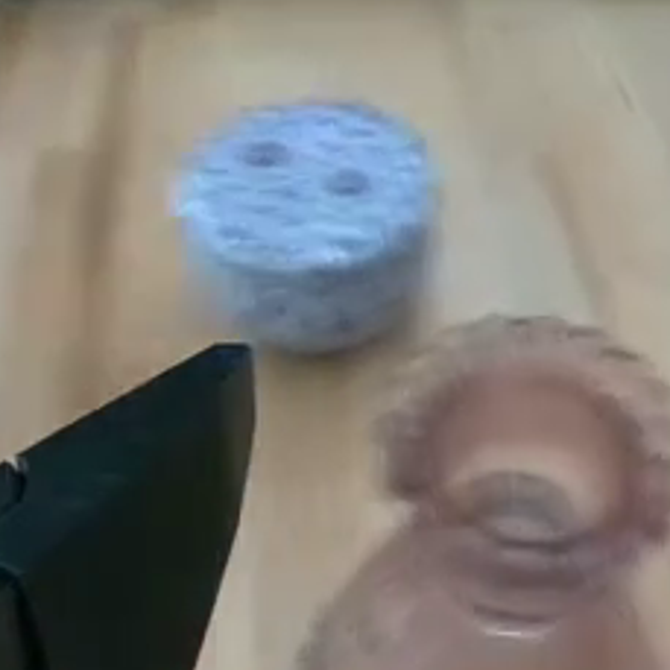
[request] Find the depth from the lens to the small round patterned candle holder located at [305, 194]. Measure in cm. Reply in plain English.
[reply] Roughly 21.8 centimetres from the viewpoint.
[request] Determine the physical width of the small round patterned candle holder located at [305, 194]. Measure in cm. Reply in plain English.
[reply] Best guess: 5.6 centimetres.
